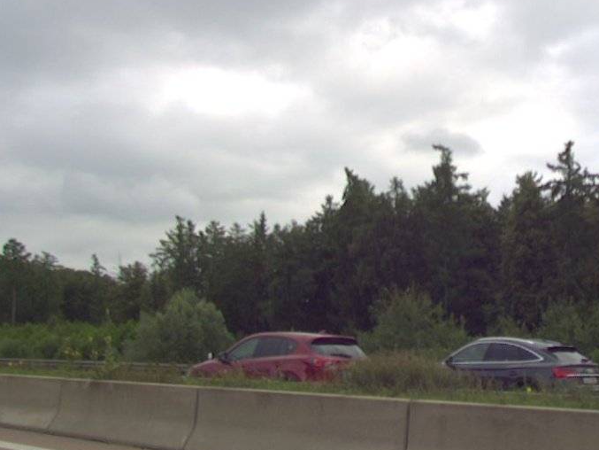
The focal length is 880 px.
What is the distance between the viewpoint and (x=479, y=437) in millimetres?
7664

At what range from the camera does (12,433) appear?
13.7 meters

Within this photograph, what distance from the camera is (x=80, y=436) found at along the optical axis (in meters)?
12.6

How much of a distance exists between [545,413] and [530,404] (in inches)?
45.8

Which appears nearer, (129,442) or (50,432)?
(129,442)

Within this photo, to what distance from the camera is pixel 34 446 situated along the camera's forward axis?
39.8ft

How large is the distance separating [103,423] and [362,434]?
16.3ft

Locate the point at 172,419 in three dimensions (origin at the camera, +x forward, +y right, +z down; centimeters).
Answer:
(1130, -159, 241)

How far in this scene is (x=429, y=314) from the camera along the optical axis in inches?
2836

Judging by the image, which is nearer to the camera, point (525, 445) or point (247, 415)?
point (525, 445)

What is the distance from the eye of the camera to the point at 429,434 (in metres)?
8.12

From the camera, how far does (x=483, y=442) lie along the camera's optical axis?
761 centimetres

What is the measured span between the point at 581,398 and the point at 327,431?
2798mm

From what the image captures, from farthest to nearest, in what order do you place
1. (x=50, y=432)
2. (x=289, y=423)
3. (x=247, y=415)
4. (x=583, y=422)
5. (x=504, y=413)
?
1. (x=50, y=432)
2. (x=247, y=415)
3. (x=289, y=423)
4. (x=504, y=413)
5. (x=583, y=422)

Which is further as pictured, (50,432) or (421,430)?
(50,432)

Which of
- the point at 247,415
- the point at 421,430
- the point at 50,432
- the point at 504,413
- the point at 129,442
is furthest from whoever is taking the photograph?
the point at 50,432

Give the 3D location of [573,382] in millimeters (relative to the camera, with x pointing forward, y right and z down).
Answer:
(9159, 2965, 1645)

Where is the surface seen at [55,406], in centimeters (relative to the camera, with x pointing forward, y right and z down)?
(1361, -362, 267)

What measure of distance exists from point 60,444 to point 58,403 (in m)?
1.37

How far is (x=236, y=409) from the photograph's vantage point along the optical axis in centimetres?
1034

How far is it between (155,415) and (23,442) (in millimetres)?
2337

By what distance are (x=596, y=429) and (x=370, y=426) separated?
258 centimetres

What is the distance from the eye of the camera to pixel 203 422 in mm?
10798
